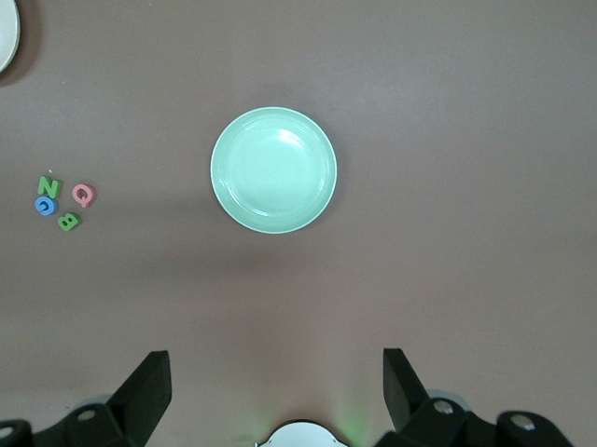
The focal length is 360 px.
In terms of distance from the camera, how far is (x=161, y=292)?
25.25 inches

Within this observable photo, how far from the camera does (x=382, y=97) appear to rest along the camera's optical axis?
56.2cm

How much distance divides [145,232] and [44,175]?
189 mm

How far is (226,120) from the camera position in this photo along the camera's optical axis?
574 mm

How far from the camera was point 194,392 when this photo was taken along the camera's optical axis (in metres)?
0.686

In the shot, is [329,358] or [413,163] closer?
[413,163]

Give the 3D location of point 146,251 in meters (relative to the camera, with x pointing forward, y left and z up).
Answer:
(0.624, 0.267, -0.047)

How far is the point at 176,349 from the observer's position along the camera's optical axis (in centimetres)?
66.6

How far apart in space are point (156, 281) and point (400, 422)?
1.942 feet

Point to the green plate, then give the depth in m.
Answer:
(273, 169), 0.587 m

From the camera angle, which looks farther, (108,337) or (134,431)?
(108,337)

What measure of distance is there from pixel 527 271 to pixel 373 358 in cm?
31.1

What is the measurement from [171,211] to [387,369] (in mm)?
538

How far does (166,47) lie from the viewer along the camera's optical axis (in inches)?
21.68

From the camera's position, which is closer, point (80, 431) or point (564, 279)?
point (80, 431)

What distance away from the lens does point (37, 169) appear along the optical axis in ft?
1.953

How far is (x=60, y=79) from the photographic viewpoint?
0.563 metres

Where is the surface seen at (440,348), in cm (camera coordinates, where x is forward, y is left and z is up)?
(65.9, -25.7, -22.8)
